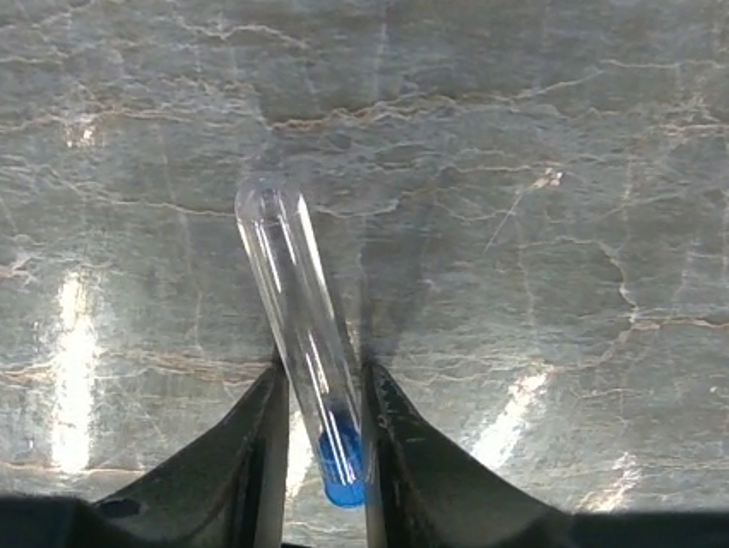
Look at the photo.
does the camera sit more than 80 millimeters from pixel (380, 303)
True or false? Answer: true
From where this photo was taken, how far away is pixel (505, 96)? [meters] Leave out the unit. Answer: 0.115
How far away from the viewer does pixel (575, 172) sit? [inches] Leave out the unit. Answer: 4.9
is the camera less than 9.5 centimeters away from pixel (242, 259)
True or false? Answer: false
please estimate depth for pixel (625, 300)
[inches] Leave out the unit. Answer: 5.6
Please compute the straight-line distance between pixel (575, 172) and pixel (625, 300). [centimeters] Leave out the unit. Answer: 3.4
